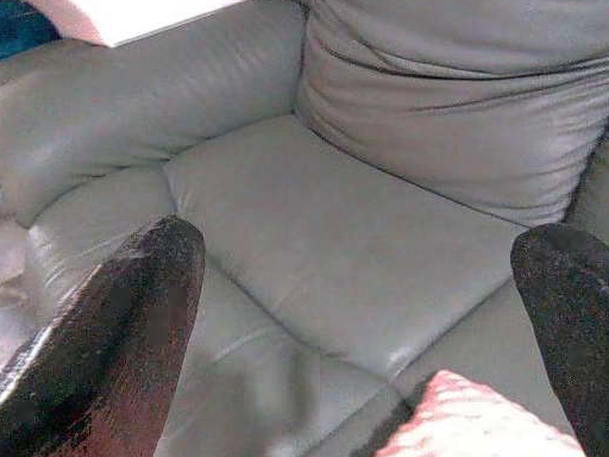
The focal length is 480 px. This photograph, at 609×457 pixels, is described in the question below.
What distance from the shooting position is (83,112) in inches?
30.82

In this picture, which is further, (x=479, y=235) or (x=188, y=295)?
(x=479, y=235)

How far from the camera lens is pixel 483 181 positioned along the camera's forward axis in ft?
2.08

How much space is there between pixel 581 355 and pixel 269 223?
60.8cm

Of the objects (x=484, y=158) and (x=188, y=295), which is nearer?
(x=188, y=295)

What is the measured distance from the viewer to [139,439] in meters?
0.07

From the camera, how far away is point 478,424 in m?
0.35

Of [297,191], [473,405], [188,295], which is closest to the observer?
[188,295]

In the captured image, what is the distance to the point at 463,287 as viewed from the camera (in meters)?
0.56

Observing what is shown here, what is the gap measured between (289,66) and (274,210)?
357 millimetres

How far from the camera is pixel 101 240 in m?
0.70

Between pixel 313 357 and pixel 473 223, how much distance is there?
0.922 ft

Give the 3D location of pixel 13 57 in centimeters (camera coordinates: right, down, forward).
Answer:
(-58.9, -34.6, 98.4)

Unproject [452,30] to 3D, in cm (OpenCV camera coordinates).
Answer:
(18.6, -24.9, 59.4)

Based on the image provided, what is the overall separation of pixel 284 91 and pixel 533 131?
49.0 cm

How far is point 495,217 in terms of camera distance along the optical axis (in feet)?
2.09

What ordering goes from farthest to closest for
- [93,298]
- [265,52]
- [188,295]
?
[265,52] → [188,295] → [93,298]

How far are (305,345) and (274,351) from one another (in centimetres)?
3.4

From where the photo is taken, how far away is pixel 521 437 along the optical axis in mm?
334

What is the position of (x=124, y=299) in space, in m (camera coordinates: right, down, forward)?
(-0.026, 0.010, 0.070)

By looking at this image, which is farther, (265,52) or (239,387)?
(265,52)

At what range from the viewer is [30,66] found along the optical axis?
90.3 centimetres

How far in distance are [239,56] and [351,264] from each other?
492 mm
